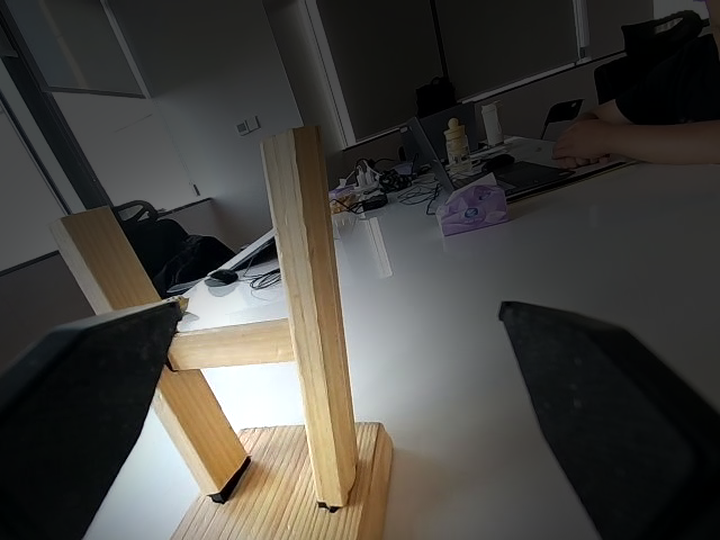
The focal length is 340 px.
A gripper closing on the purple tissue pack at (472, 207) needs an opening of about 3.3 inches.
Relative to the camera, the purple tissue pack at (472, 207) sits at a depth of 25.1 inches.
